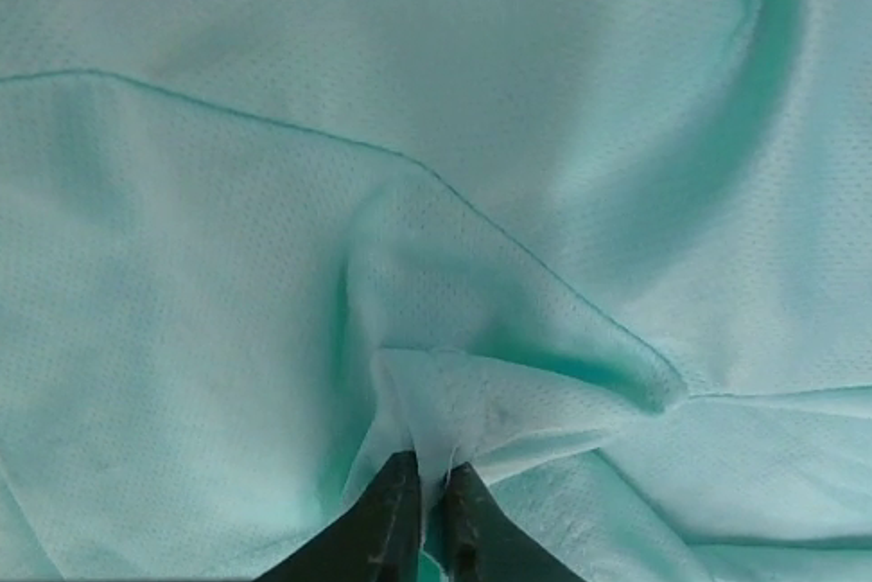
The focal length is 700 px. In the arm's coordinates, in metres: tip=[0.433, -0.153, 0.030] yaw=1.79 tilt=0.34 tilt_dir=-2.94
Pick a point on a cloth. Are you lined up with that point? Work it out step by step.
Cloth: pixel (458, 405)
Going straight down, the gripper lands at: (433, 472)
Error right in the image ≈ 0.006 m
Error up in the image ≈ 0.013 m
Image right, in the arm's axes = (cos(yaw), sin(yaw)) = (cos(1.79), sin(1.79)) = (-0.217, 0.976)
Image up, in the arm's axes = (-sin(yaw), cos(yaw)) = (-0.976, -0.217)
Move = error right · image right + error up · image up = 0.006 · (-0.217, 0.976) + 0.013 · (-0.976, -0.217) = (-0.014, 0.003) m
Goal = tip + move = (0.433, -0.153) + (-0.014, 0.003) = (0.419, -0.150) m
Distance to move = √((-0.014)² + 0.003²) = 0.014 m
Lined up (within 0.02 m)? 0.014 < 0.02, so yes
